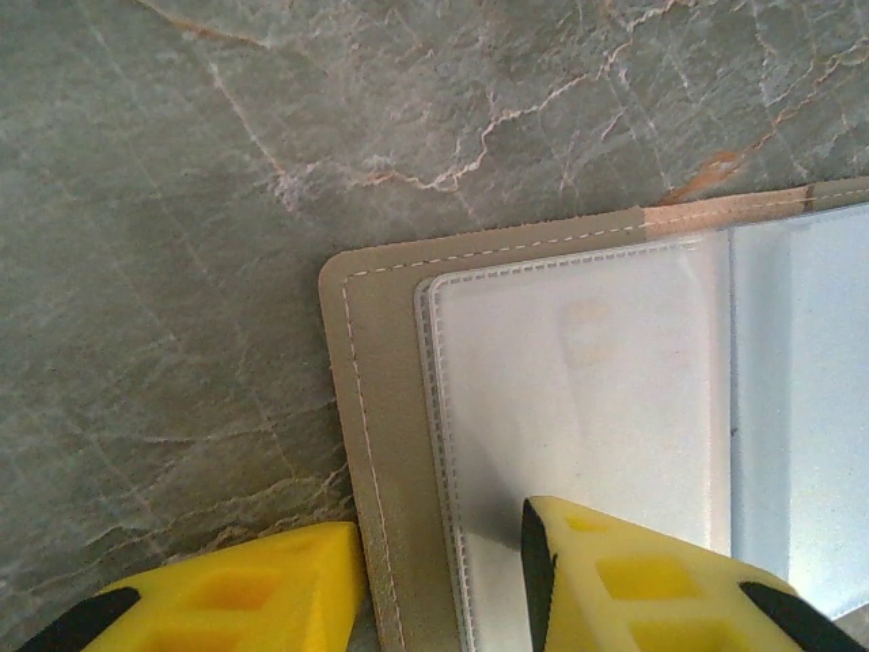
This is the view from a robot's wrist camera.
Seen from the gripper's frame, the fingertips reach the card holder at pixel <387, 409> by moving 0.8 cm to the left, 2.1 cm up and 0.6 cm forward.
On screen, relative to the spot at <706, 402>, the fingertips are lower.
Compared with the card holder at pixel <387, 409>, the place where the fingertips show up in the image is lower.
